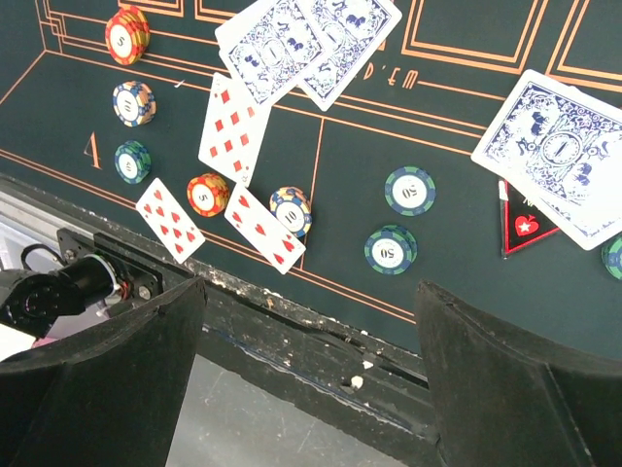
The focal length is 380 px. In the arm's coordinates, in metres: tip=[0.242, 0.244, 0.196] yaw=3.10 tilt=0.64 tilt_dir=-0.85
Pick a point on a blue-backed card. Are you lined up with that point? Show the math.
Blue-backed card: pixel (357, 24)
Spot straight below the gripper: (414, 180)
Offset right in the image ≈ -0.053 m
Offset up in the image ≈ 0.108 m
Image right, in the arm's axes = (cos(yaw), sin(yaw)) = (cos(3.10), sin(3.10)) = (-0.999, 0.042)
Image up, in the arm's axes = (-sin(yaw), cos(yaw)) = (-0.042, -0.999)
Move = offset right × image right + offset up × image up = -0.053 × (-0.999, 0.042) + 0.108 × (-0.042, -0.999) = (0.048, -0.110) m
New position = tip + move = (0.242, 0.244) + (0.048, -0.110) = (0.290, 0.134) m
Length of the move = √(0.048² + (-0.110)²) = 0.120 m
Lined up (within 0.02 m)? 0.120 ≥ 0.02, so no
